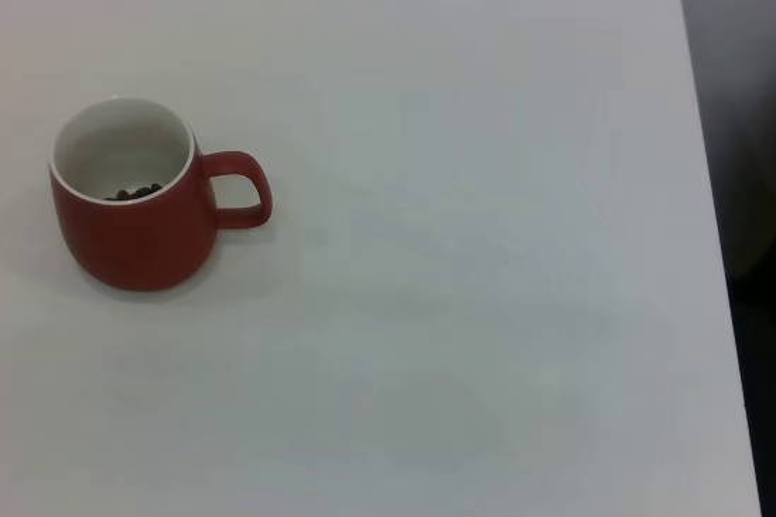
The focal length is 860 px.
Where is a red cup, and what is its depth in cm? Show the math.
Pixel: (147, 243)
Endpoints: (92, 107), (203, 262)
Size in pixels = √((203 − 92)² + (262 − 107)²) = 191 px
Physical size ≈ 10.8 cm
Distance = focal length × physical size / size in pixels = 860 × 10.8 / 191 = 48.6 cm
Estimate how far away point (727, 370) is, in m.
0.523
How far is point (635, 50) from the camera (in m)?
0.645
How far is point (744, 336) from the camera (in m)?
0.676
